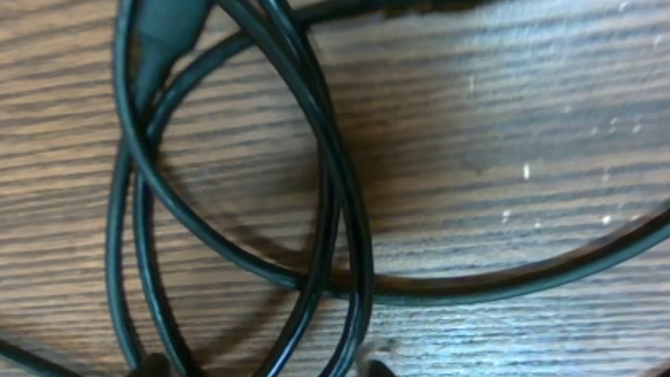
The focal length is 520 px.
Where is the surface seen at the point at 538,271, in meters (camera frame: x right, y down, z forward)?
(0.045, 0.019, 0.124)

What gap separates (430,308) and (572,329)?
0.032m

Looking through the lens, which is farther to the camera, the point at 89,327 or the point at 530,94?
the point at 89,327

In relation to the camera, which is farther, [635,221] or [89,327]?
[89,327]

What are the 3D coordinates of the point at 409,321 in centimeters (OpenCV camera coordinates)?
(1.8, 3.3, 13.1)

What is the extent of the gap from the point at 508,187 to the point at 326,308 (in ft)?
0.170

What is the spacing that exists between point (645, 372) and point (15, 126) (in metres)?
0.166

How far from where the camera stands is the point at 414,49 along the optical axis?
11.6 centimetres

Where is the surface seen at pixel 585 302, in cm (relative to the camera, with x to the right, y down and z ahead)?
(5.6, 2.6, 12.5)

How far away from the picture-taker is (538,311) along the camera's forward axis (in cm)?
12.6

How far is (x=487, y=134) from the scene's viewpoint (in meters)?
0.118

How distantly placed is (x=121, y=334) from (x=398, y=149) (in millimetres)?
90

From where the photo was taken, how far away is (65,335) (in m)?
0.145

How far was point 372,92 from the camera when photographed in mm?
119

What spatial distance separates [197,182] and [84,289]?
4.8 cm

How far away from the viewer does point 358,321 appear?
12.9 cm

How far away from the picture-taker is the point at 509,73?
0.377ft

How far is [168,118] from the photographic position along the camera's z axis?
125mm

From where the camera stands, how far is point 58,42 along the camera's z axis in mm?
124

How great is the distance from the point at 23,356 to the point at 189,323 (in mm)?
58
